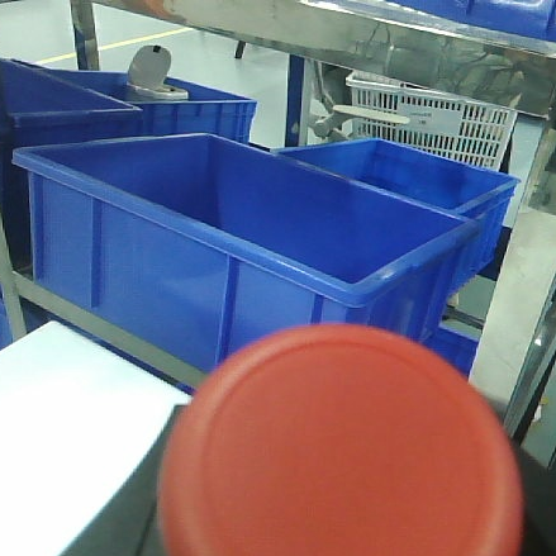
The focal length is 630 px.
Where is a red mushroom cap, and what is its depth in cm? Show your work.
Pixel: (341, 470)
Opposite edges: (162, 466), (517, 466)
Size in the image = 517 - 162 = 355 px
True size ≈ 4.3 cm
Distance = focal length × true size / size in the image = 630 × 4.3 / 355 = 7.6 cm
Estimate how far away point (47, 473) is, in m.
0.502
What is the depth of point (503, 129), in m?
1.626
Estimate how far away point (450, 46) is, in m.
0.394
